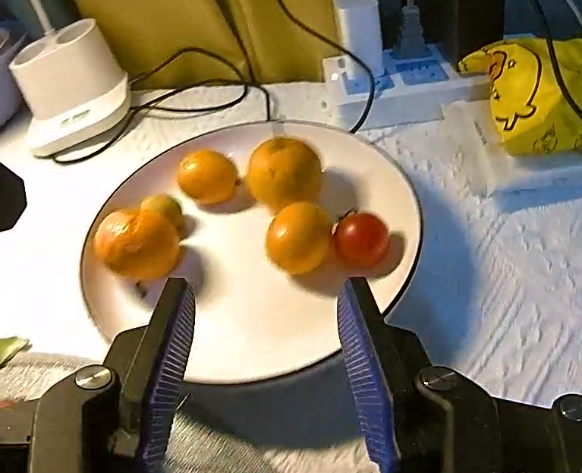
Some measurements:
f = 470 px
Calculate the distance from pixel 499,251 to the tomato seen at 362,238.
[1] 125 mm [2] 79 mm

2

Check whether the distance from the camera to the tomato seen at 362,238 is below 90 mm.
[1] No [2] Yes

1

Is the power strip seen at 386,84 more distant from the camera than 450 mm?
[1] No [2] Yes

1

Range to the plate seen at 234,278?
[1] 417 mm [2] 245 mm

2

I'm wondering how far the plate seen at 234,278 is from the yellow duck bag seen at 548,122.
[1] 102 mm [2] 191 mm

2

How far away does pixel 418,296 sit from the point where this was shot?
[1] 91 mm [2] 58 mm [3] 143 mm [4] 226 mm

4

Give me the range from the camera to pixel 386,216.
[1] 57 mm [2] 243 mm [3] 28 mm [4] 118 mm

2

